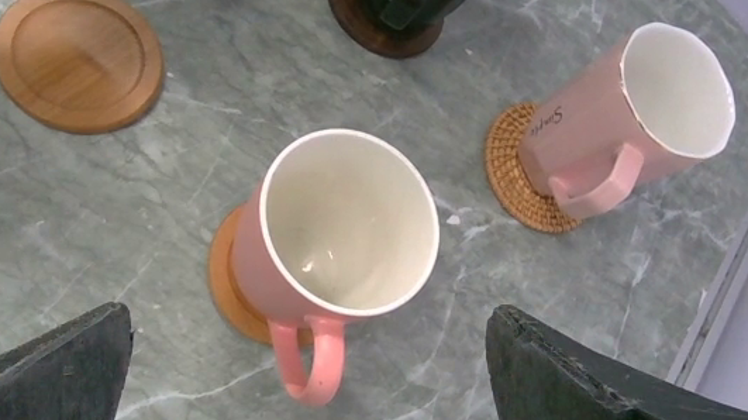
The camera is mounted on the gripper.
Question: If the pink mug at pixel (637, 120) were pushed straight toward the plain orange-brown disc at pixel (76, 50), which way would it move from the camera's view, right or left?
Answer: left

Question: With x counting up from the image's left edge, would assigning the plain orange-brown disc's x to the pink mug by mistake give an x that is too large or too small?
Answer: too small

Question: If pixels are streamed from the bottom row upward, does the pink mug arrive before the plain orange-brown disc?
Answer: yes

